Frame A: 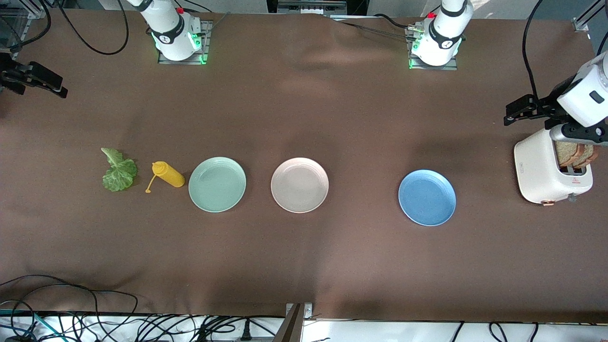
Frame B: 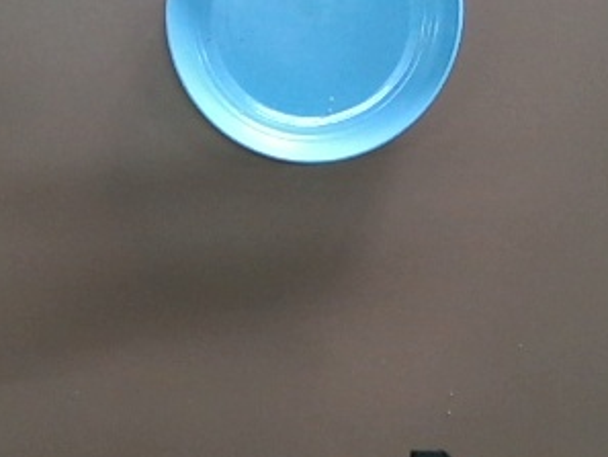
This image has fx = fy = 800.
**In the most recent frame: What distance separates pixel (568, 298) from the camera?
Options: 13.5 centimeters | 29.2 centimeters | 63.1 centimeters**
63.1 centimeters

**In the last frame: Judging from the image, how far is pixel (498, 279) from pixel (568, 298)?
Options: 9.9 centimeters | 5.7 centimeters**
5.7 centimeters

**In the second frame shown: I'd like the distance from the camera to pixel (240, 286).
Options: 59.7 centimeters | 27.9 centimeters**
59.7 centimeters

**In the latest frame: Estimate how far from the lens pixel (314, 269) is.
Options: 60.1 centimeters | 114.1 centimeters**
60.1 centimeters

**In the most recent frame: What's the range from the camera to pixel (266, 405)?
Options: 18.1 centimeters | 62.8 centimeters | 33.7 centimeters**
62.8 centimeters

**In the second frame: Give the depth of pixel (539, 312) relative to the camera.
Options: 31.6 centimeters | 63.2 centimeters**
63.2 centimeters

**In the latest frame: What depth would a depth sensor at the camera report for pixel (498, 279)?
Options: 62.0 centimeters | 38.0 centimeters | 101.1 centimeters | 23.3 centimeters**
62.0 centimeters

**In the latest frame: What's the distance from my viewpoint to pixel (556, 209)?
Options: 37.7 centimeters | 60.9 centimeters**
60.9 centimeters

